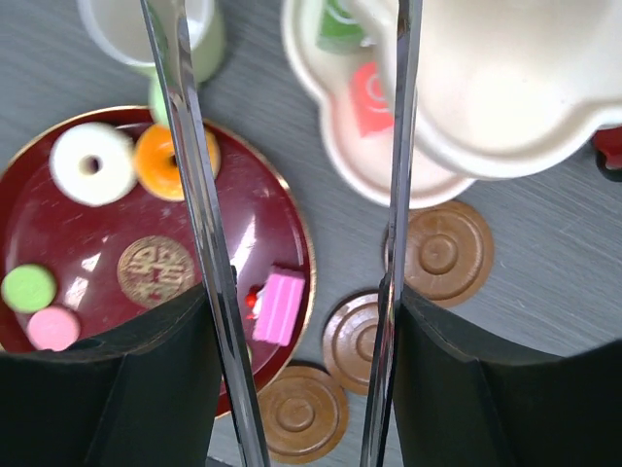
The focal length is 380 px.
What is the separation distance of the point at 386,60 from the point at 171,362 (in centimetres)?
18.1

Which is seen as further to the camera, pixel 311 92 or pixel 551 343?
pixel 551 343

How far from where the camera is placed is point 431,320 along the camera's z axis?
93 millimetres

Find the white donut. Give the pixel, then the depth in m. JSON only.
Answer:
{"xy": [92, 163], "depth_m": 0.326}

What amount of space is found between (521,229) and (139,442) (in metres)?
0.399

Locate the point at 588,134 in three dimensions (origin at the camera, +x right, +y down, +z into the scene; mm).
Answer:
(161, -57, 220)

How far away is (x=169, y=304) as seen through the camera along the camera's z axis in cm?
10.4

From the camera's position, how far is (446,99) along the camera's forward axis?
8.41 inches

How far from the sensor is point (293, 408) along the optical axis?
0.389 metres

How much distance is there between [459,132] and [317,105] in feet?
0.562

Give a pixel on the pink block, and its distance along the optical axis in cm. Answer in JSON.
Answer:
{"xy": [280, 306], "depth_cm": 34.8}

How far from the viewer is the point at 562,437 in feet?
0.144

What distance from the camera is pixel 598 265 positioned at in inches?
15.52

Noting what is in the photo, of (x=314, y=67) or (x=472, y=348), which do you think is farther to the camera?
(x=314, y=67)

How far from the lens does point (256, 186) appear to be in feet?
1.174

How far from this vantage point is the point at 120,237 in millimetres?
356

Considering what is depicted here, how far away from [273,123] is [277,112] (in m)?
0.010

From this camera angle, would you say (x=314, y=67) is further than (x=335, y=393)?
No

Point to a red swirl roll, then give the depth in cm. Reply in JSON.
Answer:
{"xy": [369, 97], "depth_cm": 32.0}

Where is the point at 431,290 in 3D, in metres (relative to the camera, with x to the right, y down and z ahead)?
(0.118, 0.057, 0.377)

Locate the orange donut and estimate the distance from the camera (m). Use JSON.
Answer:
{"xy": [165, 161], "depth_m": 0.322}
